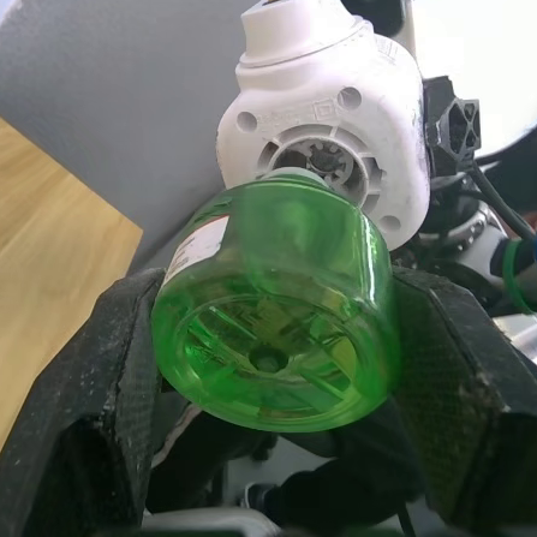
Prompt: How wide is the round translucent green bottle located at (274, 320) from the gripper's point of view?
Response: Around 4.0 cm

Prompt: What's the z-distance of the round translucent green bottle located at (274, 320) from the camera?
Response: Around 7.7 cm

